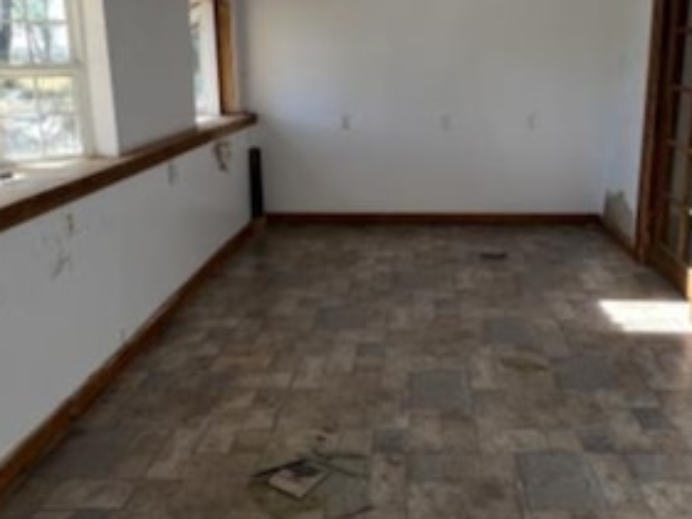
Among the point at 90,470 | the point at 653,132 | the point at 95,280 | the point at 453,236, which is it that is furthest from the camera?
the point at 453,236

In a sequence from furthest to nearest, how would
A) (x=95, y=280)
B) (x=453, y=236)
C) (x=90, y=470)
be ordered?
1. (x=453, y=236)
2. (x=95, y=280)
3. (x=90, y=470)

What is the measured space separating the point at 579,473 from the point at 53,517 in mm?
1719

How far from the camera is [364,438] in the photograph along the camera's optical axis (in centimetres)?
266

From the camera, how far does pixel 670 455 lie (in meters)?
2.41

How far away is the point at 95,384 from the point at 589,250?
3.34 m

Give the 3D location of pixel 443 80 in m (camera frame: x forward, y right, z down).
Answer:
(5.25, 0.80, -1.45)

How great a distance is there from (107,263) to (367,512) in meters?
1.67

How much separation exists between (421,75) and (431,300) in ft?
7.00

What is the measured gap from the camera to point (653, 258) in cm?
436

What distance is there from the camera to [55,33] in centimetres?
316

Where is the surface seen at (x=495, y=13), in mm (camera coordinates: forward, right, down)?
(5028, 1178, -1926)

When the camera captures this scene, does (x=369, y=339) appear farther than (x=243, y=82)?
No

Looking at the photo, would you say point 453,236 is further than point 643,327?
Yes

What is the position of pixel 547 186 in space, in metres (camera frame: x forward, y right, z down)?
(5.41, 1.68, -0.62)

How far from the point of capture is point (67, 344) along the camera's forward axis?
2886 millimetres

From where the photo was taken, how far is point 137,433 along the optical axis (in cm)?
280

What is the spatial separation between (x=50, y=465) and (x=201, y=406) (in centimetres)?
58

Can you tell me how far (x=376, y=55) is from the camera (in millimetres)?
5251

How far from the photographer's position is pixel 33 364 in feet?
8.72

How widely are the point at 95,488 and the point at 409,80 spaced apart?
3808 mm

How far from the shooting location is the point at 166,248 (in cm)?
388
